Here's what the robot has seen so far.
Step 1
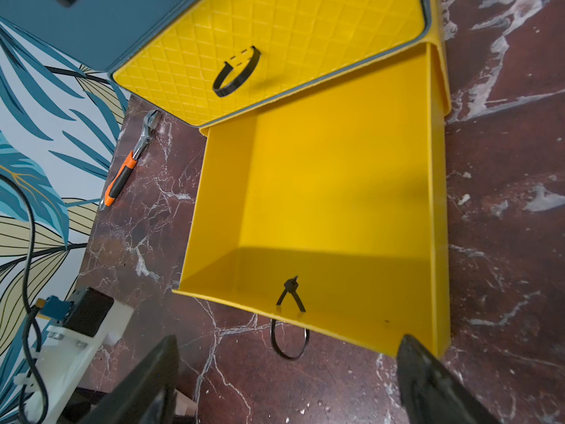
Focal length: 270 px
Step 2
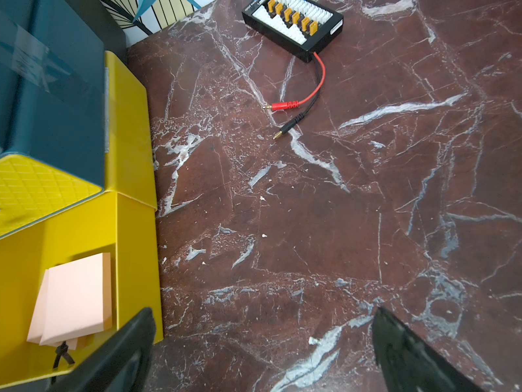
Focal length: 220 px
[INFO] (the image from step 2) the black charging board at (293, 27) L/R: right
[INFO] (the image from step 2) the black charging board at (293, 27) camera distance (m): 0.301
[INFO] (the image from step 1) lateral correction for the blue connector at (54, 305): left
